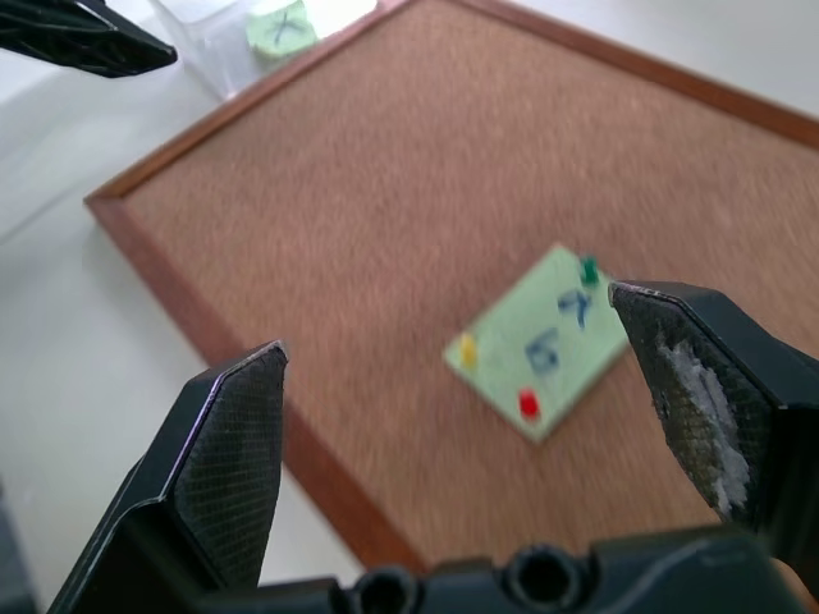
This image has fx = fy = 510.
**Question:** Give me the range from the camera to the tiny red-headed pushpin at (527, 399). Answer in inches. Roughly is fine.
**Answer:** 8

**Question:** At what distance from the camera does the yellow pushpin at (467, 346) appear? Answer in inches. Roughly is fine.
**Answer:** 9

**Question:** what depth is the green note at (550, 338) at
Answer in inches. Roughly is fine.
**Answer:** 9

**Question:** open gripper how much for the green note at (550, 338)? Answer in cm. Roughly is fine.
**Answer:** 5

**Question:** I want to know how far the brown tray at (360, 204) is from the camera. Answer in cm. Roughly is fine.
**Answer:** 28

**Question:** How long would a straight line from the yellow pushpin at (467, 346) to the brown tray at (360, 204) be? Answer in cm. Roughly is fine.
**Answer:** 11

